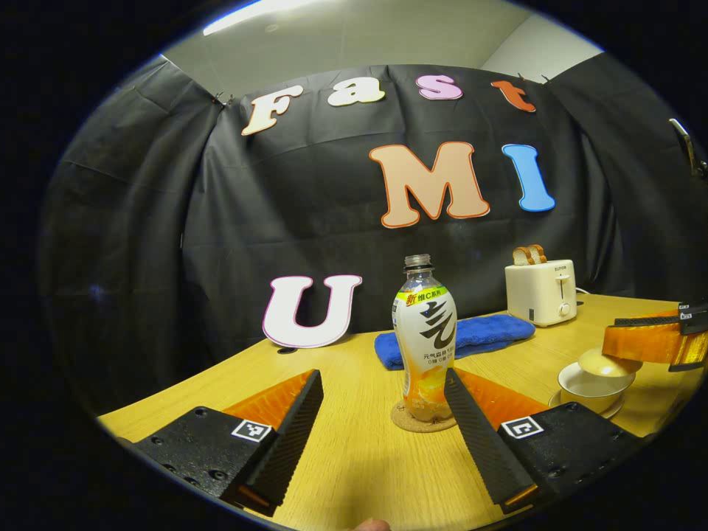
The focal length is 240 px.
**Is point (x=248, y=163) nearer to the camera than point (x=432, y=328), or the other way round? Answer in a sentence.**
Measured from the camera, the closer of point (x=432, y=328) and point (x=248, y=163) is point (x=432, y=328).

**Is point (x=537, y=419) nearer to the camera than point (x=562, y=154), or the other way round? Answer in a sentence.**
Measured from the camera, the closer of point (x=562, y=154) and point (x=537, y=419) is point (x=537, y=419).

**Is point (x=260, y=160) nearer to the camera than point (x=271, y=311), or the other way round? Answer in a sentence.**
Measured from the camera, the closer of point (x=271, y=311) and point (x=260, y=160) is point (x=271, y=311).

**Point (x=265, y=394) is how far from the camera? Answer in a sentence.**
Looking through the camera, point (x=265, y=394) is about 10.4 cm away.

